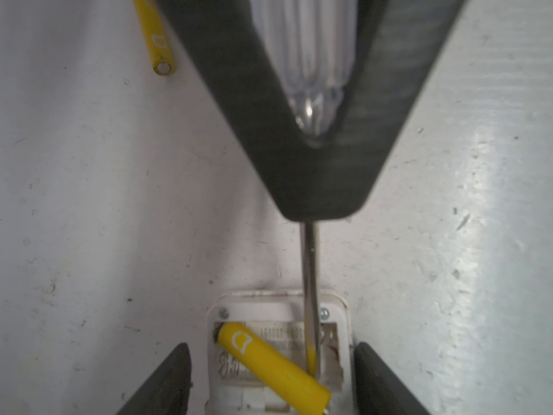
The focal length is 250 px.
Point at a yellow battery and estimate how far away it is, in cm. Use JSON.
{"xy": [282, 375], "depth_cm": 8.7}
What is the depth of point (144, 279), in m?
0.12
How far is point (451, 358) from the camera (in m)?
0.09
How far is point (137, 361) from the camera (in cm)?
11.7
